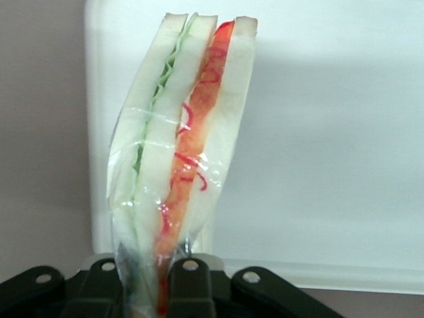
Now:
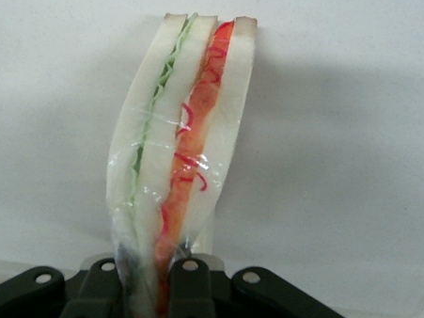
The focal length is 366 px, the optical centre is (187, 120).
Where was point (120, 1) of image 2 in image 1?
[272, 61]
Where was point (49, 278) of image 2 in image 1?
on the gripper
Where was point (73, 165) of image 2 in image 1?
[231, 178]
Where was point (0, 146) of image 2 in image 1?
hidden
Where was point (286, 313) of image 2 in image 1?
on the gripper
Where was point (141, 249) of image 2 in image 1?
moved
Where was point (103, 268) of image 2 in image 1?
on the gripper
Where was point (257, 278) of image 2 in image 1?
on the gripper
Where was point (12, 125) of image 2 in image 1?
hidden
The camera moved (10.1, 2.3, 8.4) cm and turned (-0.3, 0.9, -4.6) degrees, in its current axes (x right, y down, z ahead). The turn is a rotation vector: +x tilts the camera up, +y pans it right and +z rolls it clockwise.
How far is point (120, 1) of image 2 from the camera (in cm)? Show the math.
Same point in image 1: (272, 61)
Lens distortion: small
Without the rotation = (272, 61) rotated by (0.3, -0.9, 4.6) degrees = (271, 66)
Shift in x = 271 − 120 = 151 px
Pixels from centre = 271 − 187 = 84 px
Depth = (focal length × move right − pixels from centre × move ahead) ÷ shift = (366 × 10.1 − 84 × 8.4) ÷ 151 = (3696.6 − 705.6) ÷ 151 = 2991 ÷ 151 = 19.8 cm
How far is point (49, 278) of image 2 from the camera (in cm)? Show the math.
Same point in image 1: it moves with the camera, so can't triangulate
Depth ≈ 10.9 cm
